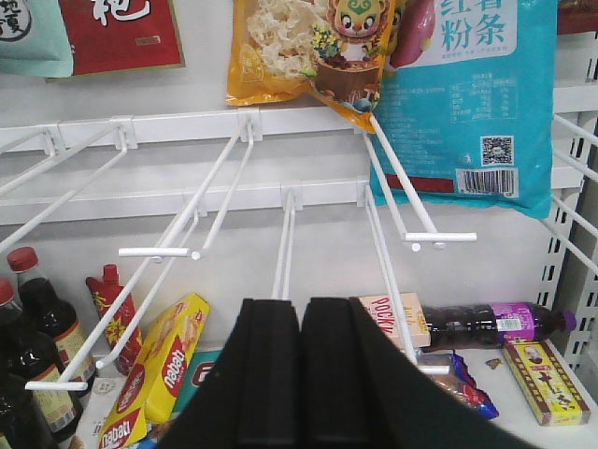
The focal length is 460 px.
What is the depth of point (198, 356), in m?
0.646
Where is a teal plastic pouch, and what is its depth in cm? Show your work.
Pixel: (463, 112)
Edges: (380, 103), (551, 109)
Apparent size = √((551 - 380)² + (109 - 103)²) = 171 px
Actual size ≈ 15.7 cm
Distance from the camera = focal length · actual size / apparent size = 460 · 15.7 / 171 = 42.2 cm
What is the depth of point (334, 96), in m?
0.460
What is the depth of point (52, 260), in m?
0.651
